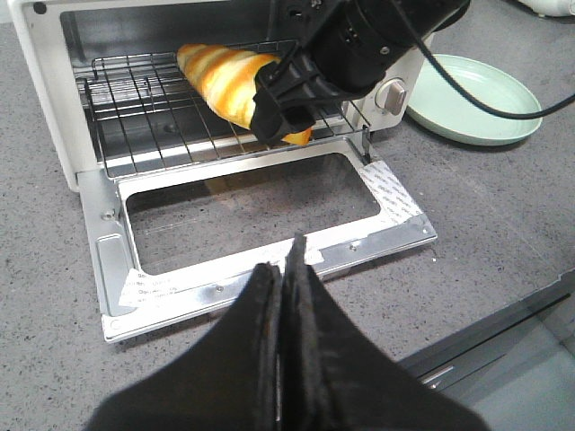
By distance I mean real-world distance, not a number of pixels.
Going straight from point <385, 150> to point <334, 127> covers 0.083m.
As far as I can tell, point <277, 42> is 0.558m from the camera.
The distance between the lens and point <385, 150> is 0.530m.
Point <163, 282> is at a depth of 0.333m.
